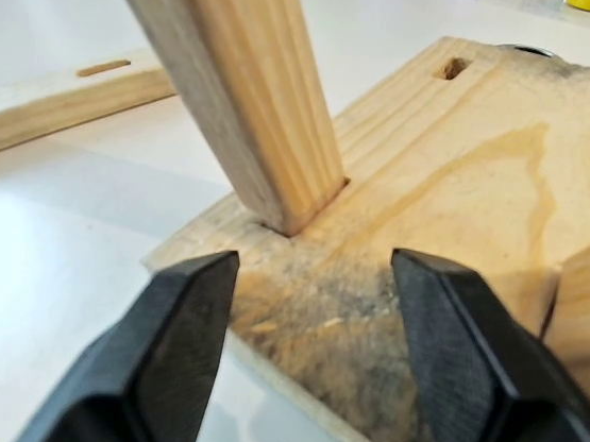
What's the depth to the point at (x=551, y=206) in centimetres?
roughly 11.3 cm
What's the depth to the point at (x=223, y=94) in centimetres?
roughly 8.5 cm
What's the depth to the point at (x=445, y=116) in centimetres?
roughly 15.7 cm
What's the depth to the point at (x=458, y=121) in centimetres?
roughly 15.3 cm
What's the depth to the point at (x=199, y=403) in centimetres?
roughly 7.0 cm
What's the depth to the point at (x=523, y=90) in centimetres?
roughly 16.8 cm
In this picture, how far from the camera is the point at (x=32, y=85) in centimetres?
roughly 22.1 cm
